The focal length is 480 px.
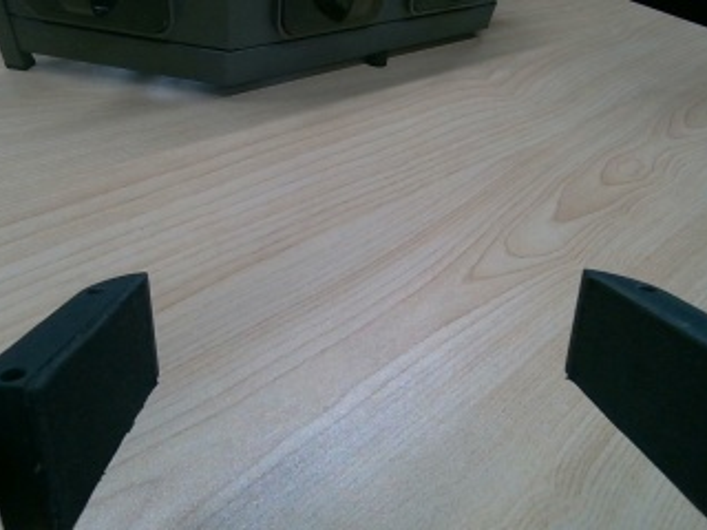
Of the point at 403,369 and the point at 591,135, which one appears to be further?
the point at 591,135

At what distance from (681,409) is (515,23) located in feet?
1.64

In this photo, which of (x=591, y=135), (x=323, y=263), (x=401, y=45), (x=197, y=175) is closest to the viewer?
(x=323, y=263)

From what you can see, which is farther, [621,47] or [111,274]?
[621,47]

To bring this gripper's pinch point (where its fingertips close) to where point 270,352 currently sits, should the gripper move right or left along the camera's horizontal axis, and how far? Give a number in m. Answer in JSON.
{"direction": "left", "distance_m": 0.030}

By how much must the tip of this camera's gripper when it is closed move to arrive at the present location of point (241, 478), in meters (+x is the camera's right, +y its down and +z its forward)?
(-0.033, 0.056, 0.026)

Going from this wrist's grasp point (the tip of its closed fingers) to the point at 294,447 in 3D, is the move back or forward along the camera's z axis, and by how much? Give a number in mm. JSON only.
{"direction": "forward", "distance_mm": 36}

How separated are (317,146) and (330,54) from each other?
0.09 metres

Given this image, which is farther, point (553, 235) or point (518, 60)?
point (518, 60)

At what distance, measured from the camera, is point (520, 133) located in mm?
327

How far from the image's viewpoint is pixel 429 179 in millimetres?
271

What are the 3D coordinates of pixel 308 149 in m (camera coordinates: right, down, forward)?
(-0.026, -0.066, 0.274)

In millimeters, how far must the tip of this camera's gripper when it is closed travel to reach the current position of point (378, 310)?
84

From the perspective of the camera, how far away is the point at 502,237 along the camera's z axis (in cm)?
24.5

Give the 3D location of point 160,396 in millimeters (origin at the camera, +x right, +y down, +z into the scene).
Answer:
(-64, 44, 153)

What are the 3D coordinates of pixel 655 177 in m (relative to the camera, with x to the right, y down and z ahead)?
(0.186, -0.054, 0.313)

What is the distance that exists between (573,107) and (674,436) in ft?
1.13

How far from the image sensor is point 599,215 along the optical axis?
0.896 ft

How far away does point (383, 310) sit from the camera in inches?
7.77

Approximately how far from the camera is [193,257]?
20.0 centimetres

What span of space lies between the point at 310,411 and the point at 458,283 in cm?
9.2

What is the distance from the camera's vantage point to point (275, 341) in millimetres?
177

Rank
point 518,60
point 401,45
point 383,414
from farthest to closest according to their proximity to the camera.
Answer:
point 518,60 > point 401,45 > point 383,414

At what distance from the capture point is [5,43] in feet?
0.89

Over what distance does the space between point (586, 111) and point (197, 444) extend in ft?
1.16

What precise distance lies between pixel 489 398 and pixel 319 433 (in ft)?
0.21

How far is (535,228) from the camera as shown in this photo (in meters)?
0.26
